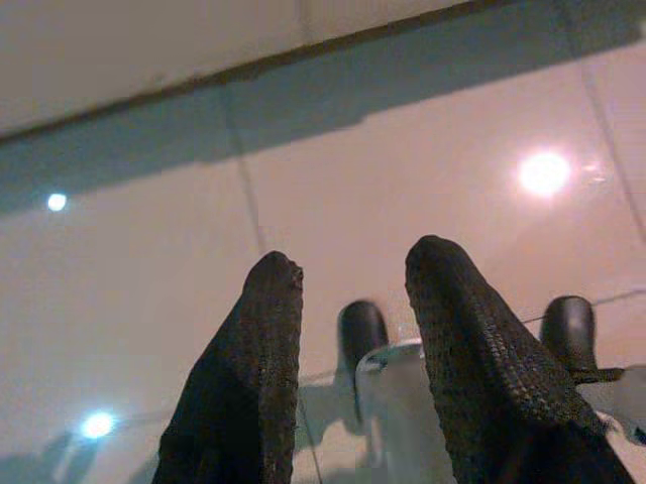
Input: What distance separates point 126,458 from the camera?
Output: 63.2 cm, roughly.
Input: What's the range from the camera to point 560,145?
Output: Roughly 64.8 cm.
Input: Determine whether point 247,353 is located at a distance greater than 3.3 cm from the camera. Yes or no?
Output: Yes
Input: Which of the two, point 281,62 or point 435,301, is further from the camera?
Output: Point 281,62 sits farther back.
Input: Depth to point 344,440, please.
Output: Maybe 60.8 cm.
Input: how far away is point 556,143 from the camera in this shot
Output: 64.8 cm, roughly.
Input: Work out how far point 281,62 is from point 435,301.
Output: It comes to 65.7 cm.
